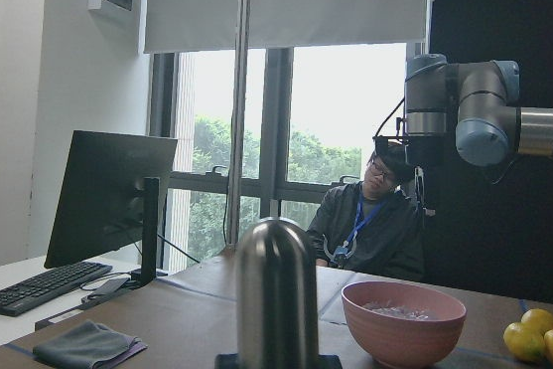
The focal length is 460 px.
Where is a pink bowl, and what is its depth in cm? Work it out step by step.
Position in the image: (400, 341)
Edges: (346, 317), (459, 334)
Span in the image = sqrt((459 - 346)^2 + (334 - 317)^2) = 114 px
Actual span: about 17.0 cm
Distance = focal length * actual span / span in the image = 460 * 17.0 / 114 = 68.6 cm
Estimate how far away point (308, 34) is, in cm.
259.8
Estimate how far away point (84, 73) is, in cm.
259.4
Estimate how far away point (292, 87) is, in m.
2.85
